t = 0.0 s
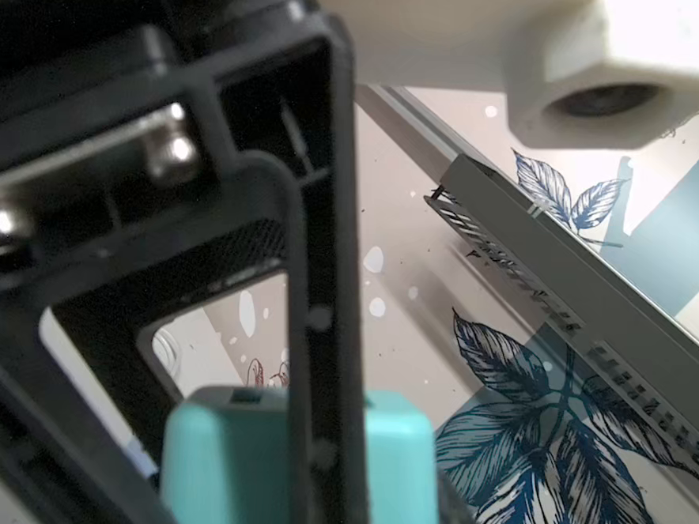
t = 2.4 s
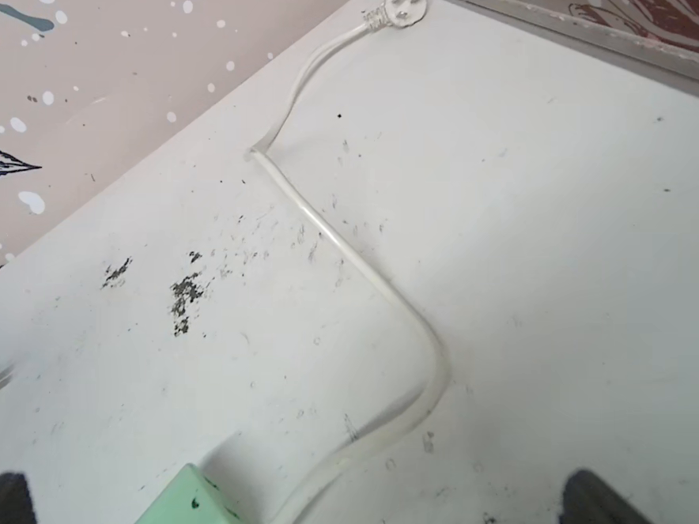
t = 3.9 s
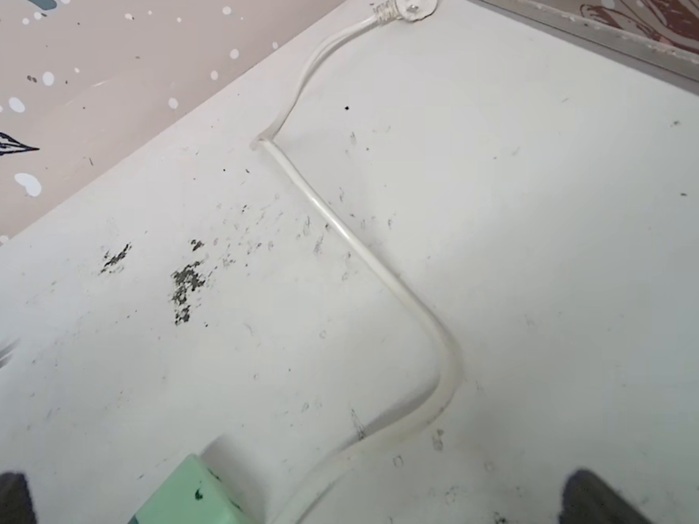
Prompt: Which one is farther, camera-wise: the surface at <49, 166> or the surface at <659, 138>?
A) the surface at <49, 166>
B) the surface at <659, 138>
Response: A

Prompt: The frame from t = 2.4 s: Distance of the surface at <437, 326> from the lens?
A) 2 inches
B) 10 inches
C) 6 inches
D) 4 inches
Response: B

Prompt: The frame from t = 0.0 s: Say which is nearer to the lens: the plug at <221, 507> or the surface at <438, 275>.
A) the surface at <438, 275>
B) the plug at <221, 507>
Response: B

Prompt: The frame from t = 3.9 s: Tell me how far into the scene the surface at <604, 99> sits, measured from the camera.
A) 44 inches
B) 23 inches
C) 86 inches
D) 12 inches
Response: D

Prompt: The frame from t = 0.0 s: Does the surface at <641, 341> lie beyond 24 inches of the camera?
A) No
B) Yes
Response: A

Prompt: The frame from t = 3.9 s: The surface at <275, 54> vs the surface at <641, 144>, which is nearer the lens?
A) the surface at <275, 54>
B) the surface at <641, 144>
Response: B

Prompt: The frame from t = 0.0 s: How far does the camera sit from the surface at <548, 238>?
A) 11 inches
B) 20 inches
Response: B

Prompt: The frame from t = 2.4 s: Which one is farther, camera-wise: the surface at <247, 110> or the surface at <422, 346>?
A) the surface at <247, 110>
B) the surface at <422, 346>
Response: A

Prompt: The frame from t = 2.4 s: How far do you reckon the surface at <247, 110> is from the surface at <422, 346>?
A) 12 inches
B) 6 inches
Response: A

